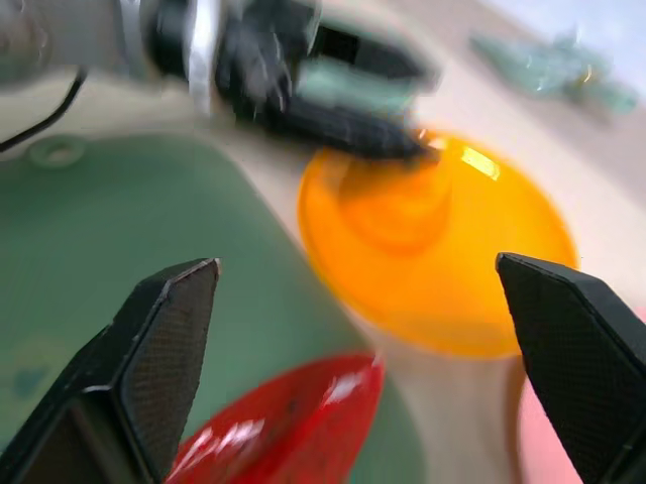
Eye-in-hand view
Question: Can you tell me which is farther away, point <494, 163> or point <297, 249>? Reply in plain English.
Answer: As for point <494, 163> and point <297, 249>, the farther away is point <494, 163>.

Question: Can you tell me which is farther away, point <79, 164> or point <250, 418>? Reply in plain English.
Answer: As for point <79, 164> and point <250, 418>, the farther away is point <79, 164>.

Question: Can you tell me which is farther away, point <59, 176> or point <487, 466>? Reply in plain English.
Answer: As for point <59, 176> and point <487, 466>, the farther away is point <59, 176>.

